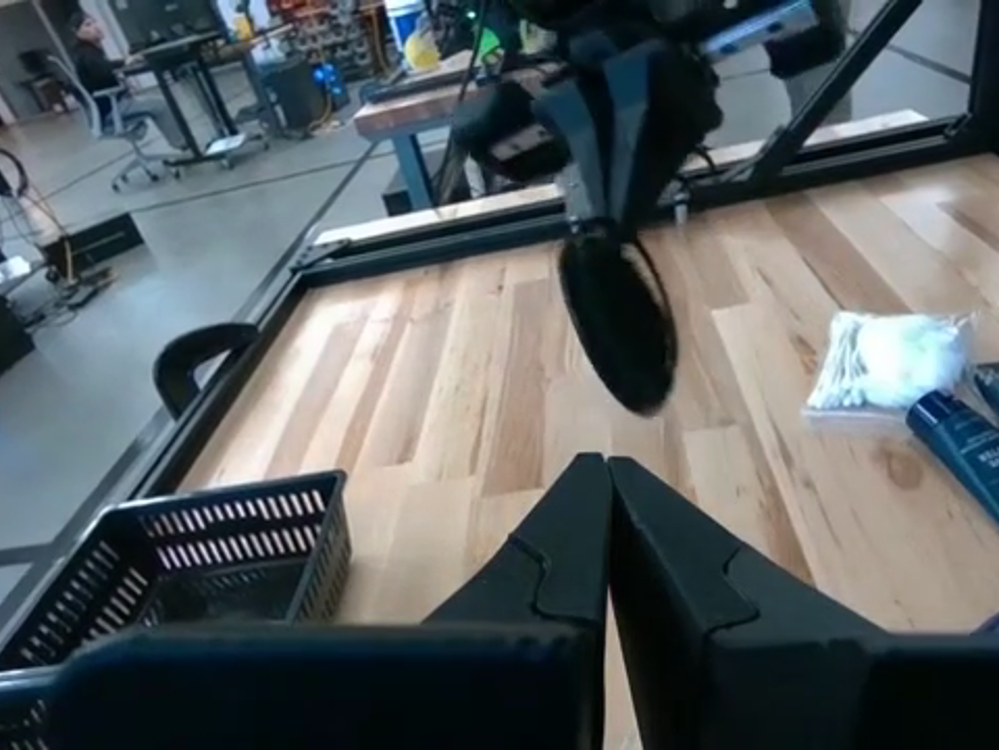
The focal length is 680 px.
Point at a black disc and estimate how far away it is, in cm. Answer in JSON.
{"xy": [623, 319], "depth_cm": 24.1}
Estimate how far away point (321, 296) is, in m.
0.730
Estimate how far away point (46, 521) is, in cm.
202.7
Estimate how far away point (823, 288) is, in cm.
52.5
